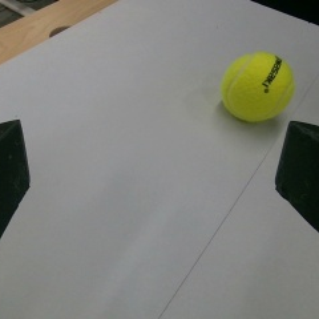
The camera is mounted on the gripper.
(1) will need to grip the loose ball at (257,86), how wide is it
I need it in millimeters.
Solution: 65 millimeters
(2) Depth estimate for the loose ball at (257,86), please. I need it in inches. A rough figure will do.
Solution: 10 inches
